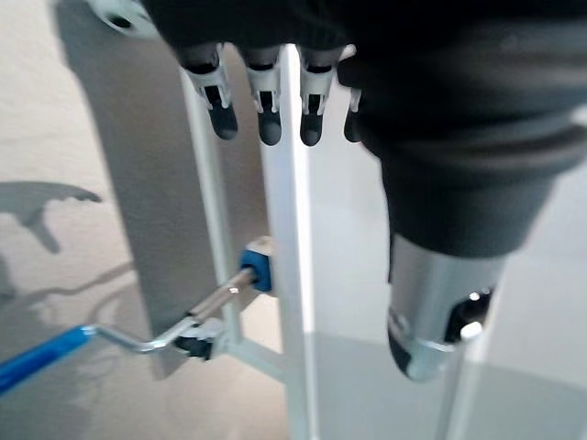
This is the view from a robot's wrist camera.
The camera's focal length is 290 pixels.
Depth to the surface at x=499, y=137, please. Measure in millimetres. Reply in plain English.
The surface at x=499, y=137 lies at roughly 47 mm from the camera.
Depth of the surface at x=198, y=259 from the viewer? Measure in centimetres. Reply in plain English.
The surface at x=198, y=259 sits 63.0 cm from the camera.
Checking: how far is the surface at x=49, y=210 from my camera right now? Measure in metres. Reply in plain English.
The camera sees the surface at x=49, y=210 at a depth of 0.423 m.
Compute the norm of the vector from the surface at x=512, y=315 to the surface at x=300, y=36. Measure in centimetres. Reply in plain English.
The surface at x=512, y=315 and the surface at x=300, y=36 sit about 20.1 cm from each other.
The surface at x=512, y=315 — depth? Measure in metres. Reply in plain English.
The surface at x=512, y=315 has a depth from the camera of 0.181 m.
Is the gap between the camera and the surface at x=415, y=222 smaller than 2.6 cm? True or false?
False
